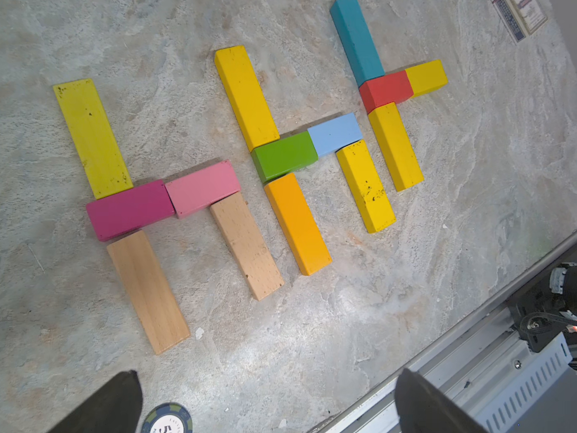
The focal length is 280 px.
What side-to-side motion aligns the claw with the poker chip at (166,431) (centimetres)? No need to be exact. 8 left
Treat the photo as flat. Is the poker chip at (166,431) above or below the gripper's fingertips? below
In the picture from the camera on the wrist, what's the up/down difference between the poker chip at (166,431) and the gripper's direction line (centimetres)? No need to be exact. 15 down
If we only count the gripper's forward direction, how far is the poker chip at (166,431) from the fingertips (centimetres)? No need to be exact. 6
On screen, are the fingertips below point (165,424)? no
